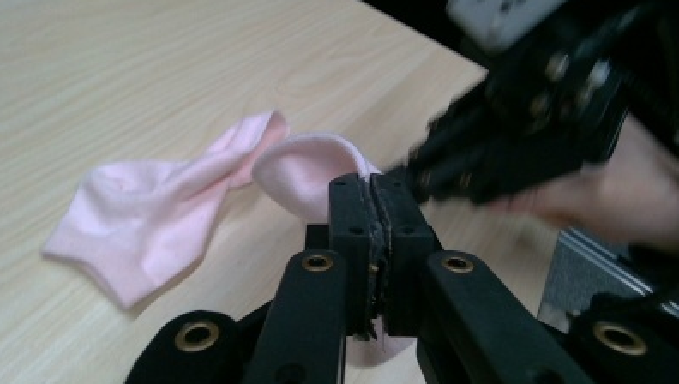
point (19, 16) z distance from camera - 0.305 metres
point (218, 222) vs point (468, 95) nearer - point (468, 95)
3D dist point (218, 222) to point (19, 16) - 0.265 metres
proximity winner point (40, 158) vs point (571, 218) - point (571, 218)
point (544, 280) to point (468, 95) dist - 0.158 metres
